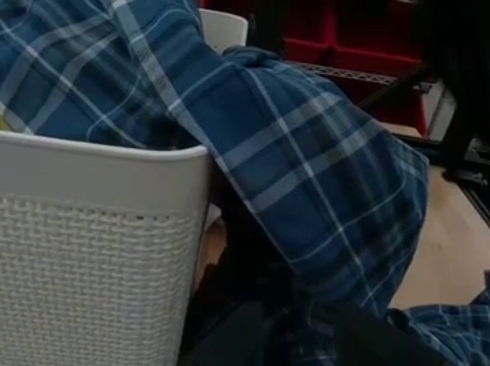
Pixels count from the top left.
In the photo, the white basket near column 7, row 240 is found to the left of the gripper.
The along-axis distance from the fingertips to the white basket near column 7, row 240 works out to 4.3cm.
